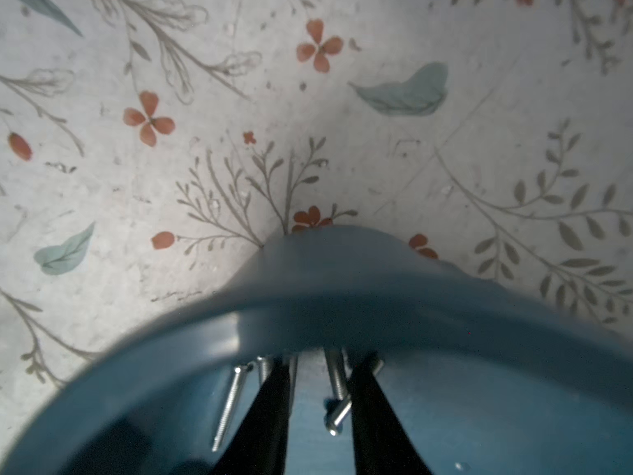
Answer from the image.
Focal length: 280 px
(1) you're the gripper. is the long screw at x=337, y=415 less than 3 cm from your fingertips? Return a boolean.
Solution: True
